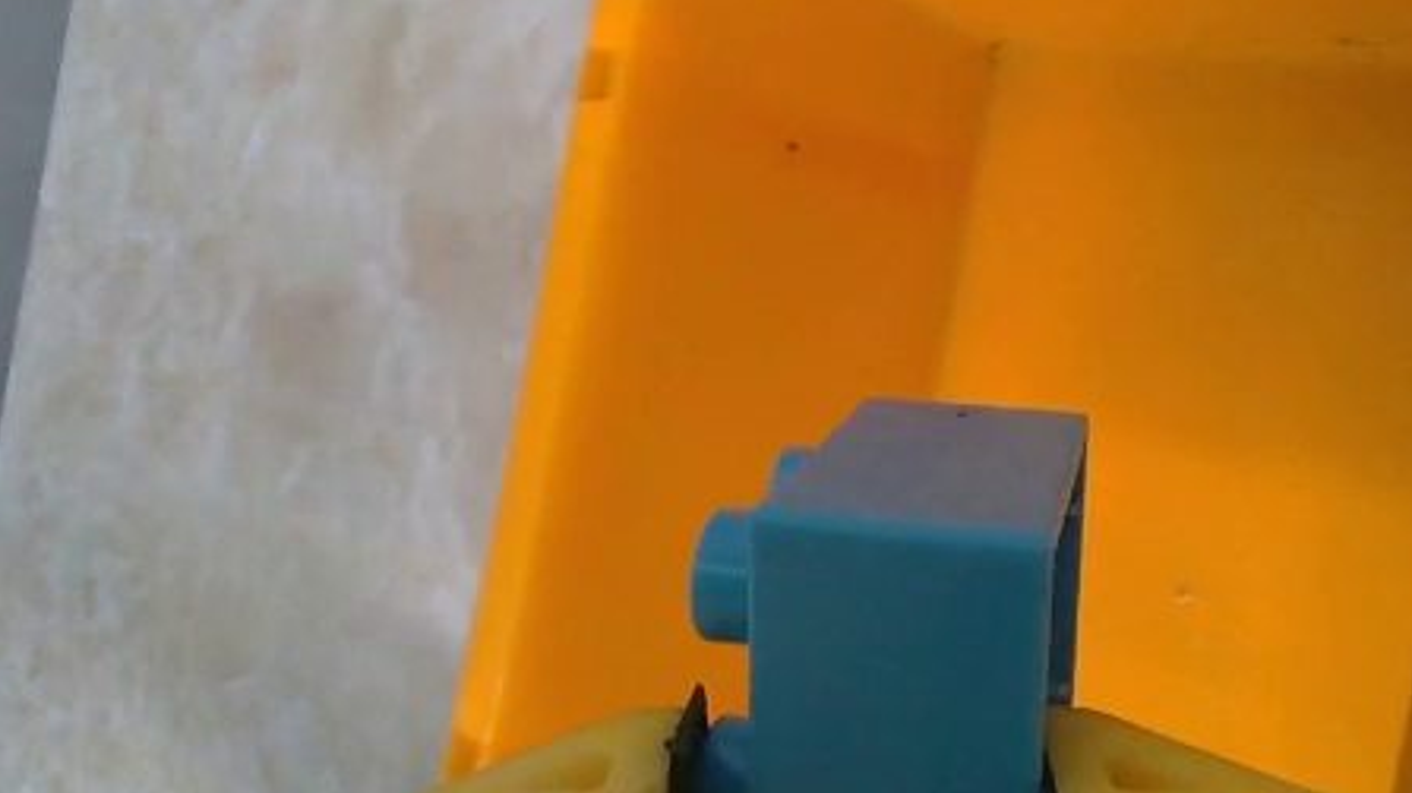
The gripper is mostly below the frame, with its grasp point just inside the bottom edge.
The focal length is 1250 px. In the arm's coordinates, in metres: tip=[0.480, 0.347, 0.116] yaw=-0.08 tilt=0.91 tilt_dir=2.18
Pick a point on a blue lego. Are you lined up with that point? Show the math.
Blue lego: at (901, 582)
Spot straight below the gripper: (865, 773)
Gap right in the picture: about 0.015 m
Gap up in the picture: about 0.015 m
Picture right, in the arm's axes = (cos(yaw), sin(yaw)) = (cos(-0.08), sin(-0.08)) = (0.997, -0.080)
Picture up, in the arm's axes = (-sin(yaw), cos(yaw)) = (0.080, 0.997)
Move = gap right * picture right + gap up * picture up = 0.015 * (0.997, -0.080) + 0.015 * (0.080, 0.997) = (0.016, 0.014) m
New position = tip + move = (0.480, 0.347) + (0.016, 0.014) = (0.496, 0.361) m
Length of the move = sqrt(0.016^2 + 0.014^2) = 0.021 m
Lined up (within 0.02 m)? 0.021 >= 0.02, so no
